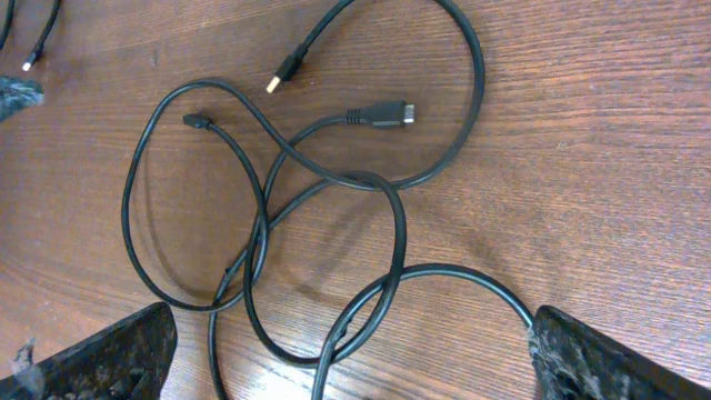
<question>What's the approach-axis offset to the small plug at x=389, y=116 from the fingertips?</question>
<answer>The small plug at x=389, y=116 is 14.2 centimetres ahead.</answer>
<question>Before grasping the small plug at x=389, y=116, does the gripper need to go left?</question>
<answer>No</answer>
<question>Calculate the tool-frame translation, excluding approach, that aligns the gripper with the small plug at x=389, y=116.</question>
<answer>The gripper should go 2.1 centimetres to the right and 2.7 centimetres up.</answer>
